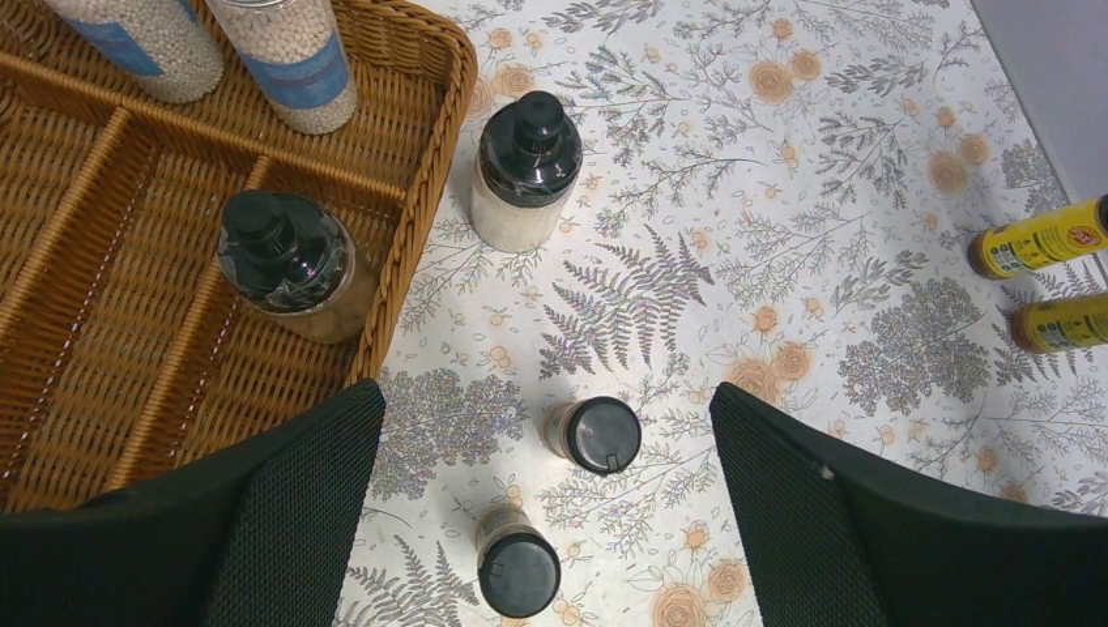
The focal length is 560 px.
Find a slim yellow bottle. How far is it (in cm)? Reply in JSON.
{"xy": [1044, 241], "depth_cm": 42.5}
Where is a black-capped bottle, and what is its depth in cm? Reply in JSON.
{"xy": [528, 149], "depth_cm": 30.0}
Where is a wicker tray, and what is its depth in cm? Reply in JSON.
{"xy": [140, 320], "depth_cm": 35.6}
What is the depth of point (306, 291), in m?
0.273
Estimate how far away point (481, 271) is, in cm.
40.9
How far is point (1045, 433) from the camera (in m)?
0.471
